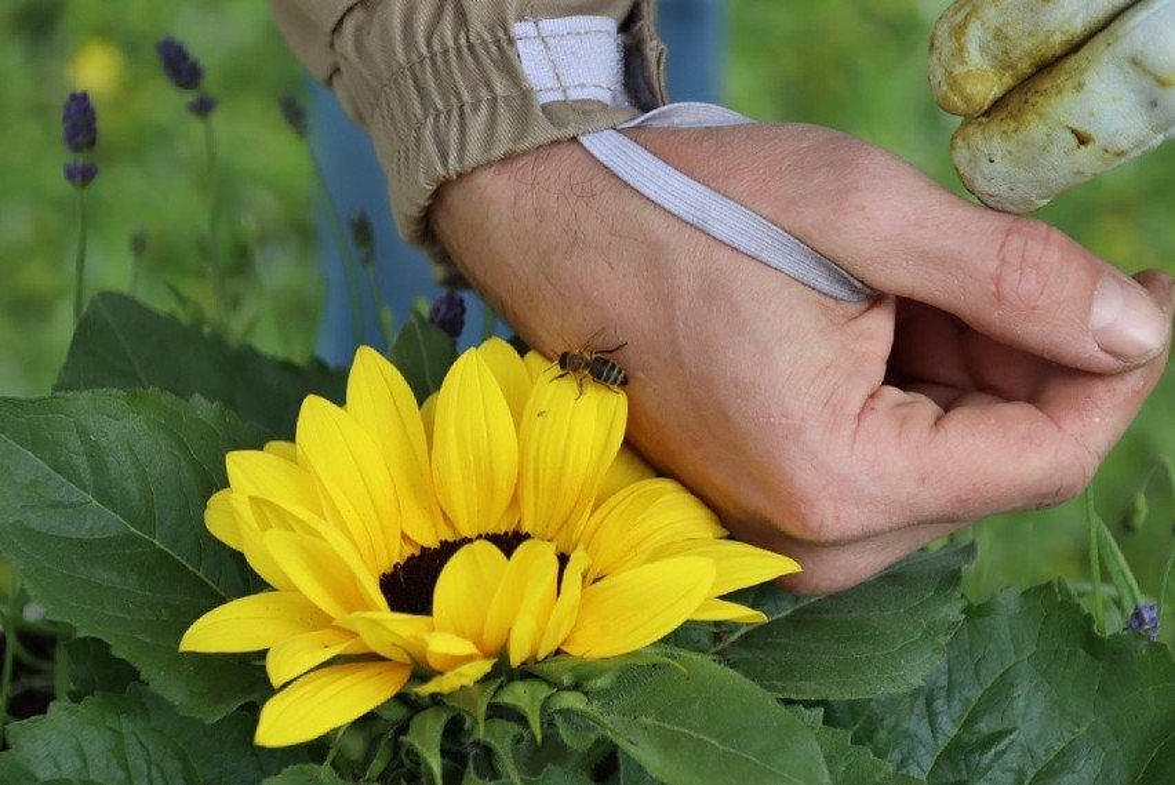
Q: I want to know how far the yellow petal at (x=396, y=439) is from the camera. [metres]
A: 0.444
Q: Looking at this photo, what's the depth of the white elastic strap, in metres?
A: 0.453
Q: how far away is the flower stem at (x=213, y=225) from the camera in this shot
[metres]
A: 0.572
Q: How far back from the lens is the green leaf at (x=188, y=364), in metres?
A: 0.518
Q: What's the grasp width for the flower stem at (x=213, y=225), in metres?
A: 0.002
